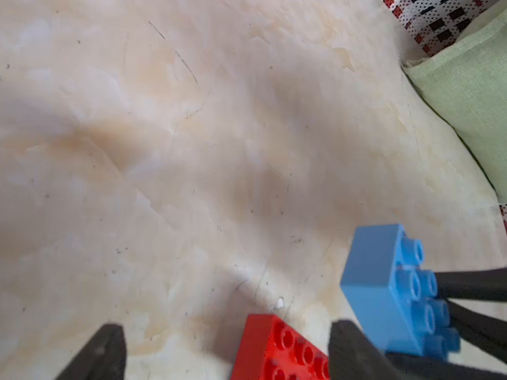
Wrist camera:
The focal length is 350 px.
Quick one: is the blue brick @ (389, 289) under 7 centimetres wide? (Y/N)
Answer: Y.
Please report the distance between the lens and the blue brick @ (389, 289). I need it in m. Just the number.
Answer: 0.128
